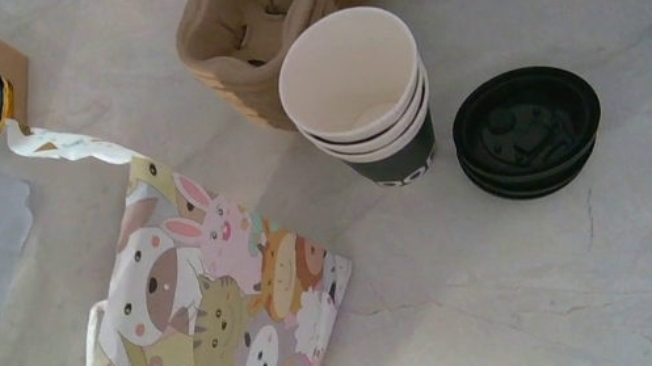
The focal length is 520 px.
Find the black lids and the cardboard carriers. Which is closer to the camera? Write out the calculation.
Black lids: pixel (526, 129), depth: about 36.6 cm
Cardboard carriers: pixel (268, 21), depth: about 41.2 cm
Compare the depths: 36.6 < 41.2
Closer: black lids
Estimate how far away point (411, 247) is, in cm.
41.4
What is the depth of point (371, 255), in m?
0.428
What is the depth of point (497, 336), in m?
0.370
